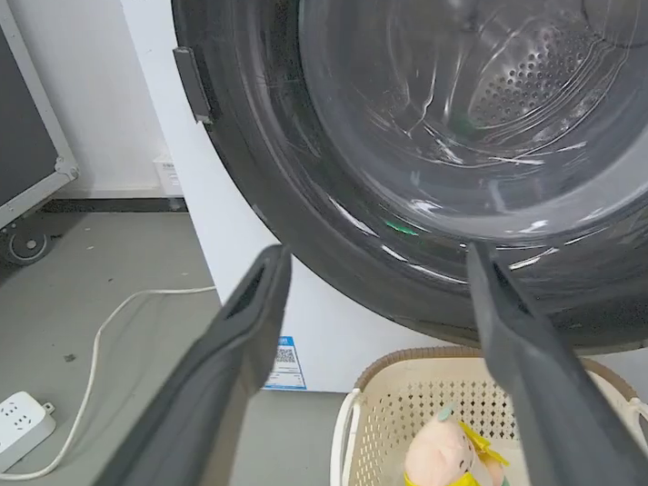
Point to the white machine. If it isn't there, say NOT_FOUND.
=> (214,204)
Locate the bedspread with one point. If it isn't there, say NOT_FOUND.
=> NOT_FOUND
